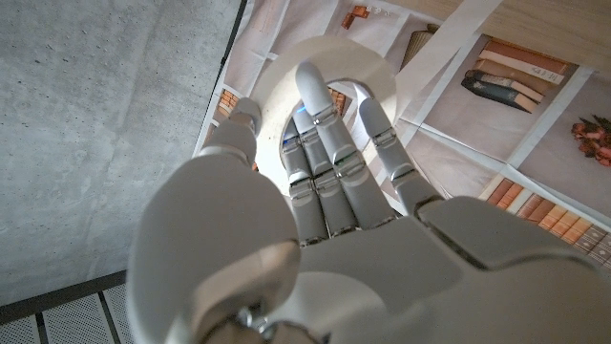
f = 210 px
What's the depth to pixel <265, 121> (centimeters)? Answer: 12.9
Quick one: depth of pixel <126, 252> (centimeters)? Answer: 115.6
Pixel <90, 295> vs pixel <60, 197>, which is nearer the lens? Answer: pixel <60, 197>
Give me the depth of pixel <332, 150>. [centimeters] Answer: 11.1
